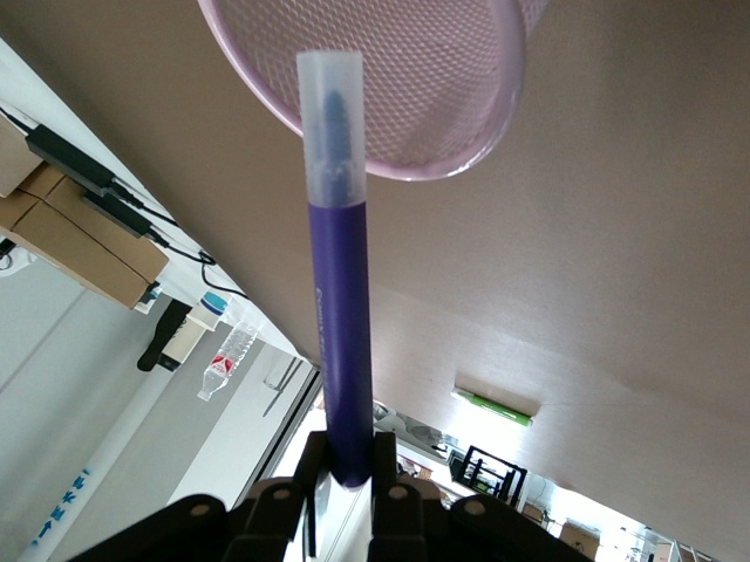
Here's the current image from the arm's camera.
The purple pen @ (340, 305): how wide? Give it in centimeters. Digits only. 1.5
